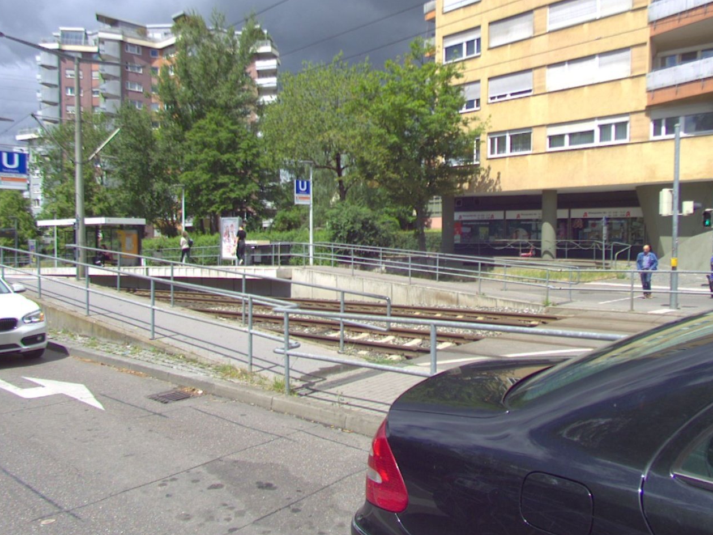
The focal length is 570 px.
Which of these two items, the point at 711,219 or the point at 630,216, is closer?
the point at 711,219

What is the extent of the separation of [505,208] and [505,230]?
48.4 inches

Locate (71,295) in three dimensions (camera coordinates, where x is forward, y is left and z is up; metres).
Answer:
(12.42, 6.26, -0.59)

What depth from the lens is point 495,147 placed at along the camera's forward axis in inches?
1141

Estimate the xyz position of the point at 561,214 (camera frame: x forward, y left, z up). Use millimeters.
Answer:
(30276, -11011, 2776)

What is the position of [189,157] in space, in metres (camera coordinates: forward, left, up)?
(55.35, 16.43, 10.54)

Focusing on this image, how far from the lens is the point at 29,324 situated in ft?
26.6

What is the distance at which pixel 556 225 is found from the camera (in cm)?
2796

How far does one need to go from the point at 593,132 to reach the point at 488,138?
5.36 metres

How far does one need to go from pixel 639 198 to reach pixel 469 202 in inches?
373

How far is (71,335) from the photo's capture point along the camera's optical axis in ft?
32.9

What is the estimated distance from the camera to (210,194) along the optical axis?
2077 inches

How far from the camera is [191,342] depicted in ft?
27.9

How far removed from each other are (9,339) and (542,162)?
24324 millimetres

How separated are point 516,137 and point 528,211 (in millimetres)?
4157

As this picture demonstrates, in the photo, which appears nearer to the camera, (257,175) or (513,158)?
(513,158)

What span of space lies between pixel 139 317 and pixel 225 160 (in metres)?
44.0

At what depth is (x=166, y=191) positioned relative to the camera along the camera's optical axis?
5489cm

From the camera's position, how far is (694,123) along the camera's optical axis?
27683mm

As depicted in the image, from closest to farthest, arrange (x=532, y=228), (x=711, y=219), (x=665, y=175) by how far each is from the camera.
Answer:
(x=711, y=219) < (x=665, y=175) < (x=532, y=228)

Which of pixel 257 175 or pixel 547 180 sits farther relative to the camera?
pixel 257 175

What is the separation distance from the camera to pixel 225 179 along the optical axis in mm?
52619

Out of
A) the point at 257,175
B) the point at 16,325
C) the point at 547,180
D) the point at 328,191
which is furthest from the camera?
the point at 257,175
